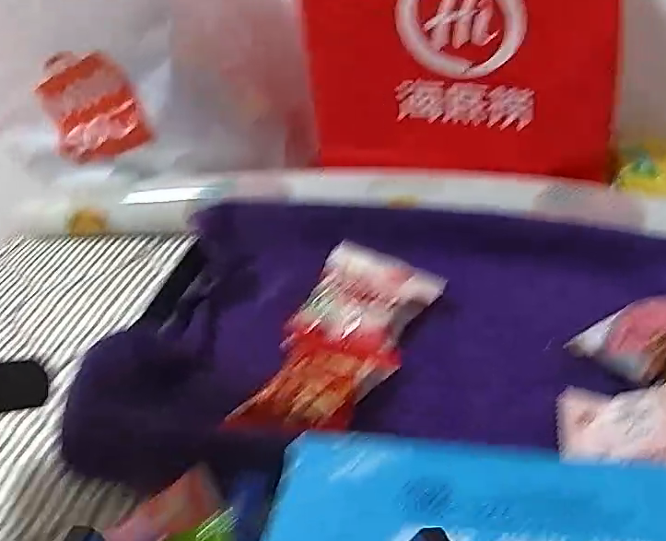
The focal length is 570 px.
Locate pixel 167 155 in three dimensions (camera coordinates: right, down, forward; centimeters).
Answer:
(-12.6, -9.3, 42.6)

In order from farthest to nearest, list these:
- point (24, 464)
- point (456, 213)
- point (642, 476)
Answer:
1. point (456, 213)
2. point (24, 464)
3. point (642, 476)

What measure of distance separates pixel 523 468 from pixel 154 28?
1.196 ft

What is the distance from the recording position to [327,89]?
41.9 centimetres

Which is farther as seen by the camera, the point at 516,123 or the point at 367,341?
the point at 516,123

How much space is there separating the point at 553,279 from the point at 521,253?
1.08 inches

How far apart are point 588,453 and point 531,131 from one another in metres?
0.251

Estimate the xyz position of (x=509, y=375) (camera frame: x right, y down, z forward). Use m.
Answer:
(0.092, 0.050, 0.279)

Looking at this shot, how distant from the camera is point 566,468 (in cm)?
16.6

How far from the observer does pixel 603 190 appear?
0.371 meters

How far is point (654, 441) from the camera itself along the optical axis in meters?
0.215

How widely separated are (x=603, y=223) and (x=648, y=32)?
236 millimetres

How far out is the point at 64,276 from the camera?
0.409m

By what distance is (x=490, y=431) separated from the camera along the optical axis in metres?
0.249

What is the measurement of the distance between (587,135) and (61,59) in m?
0.393

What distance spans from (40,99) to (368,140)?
0.269 meters

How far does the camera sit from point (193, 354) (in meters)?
0.296

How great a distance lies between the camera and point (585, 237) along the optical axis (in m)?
0.352

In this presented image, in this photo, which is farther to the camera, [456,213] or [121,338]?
[456,213]

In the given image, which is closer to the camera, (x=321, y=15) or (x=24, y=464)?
(x=24, y=464)

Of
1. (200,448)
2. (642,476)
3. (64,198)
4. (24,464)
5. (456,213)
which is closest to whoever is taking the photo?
(642,476)

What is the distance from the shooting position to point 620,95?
471 millimetres

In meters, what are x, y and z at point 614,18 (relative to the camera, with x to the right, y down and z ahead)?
(0.195, -0.181, 0.330)
